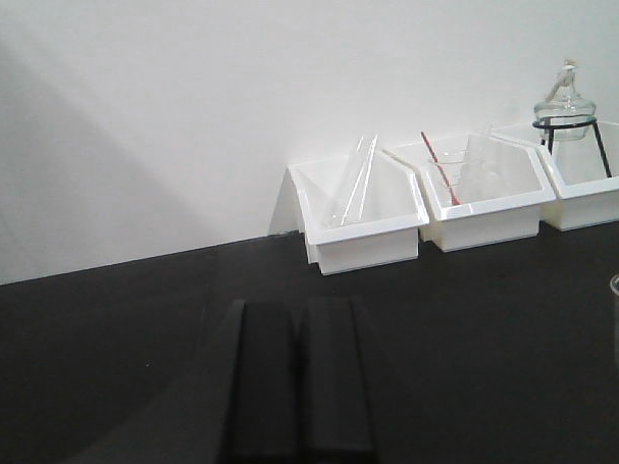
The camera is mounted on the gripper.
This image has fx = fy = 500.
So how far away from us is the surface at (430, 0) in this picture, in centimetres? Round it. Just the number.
77
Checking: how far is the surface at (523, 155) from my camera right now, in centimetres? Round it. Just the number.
67
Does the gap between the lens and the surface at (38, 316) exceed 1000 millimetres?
No.
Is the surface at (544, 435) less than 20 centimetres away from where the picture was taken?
No.
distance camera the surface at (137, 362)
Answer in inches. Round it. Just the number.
20
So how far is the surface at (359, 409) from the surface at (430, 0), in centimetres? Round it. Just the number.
81
